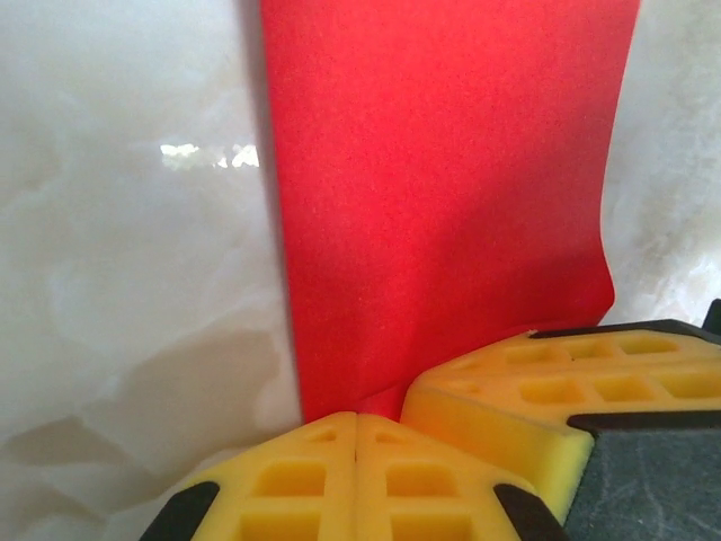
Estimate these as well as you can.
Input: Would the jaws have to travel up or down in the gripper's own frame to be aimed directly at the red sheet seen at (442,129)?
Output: up
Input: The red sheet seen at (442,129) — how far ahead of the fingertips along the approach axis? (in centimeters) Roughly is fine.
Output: 2 cm
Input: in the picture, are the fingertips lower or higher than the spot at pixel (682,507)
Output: higher
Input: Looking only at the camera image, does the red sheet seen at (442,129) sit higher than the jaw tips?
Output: yes
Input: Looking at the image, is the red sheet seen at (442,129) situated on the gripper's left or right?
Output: right
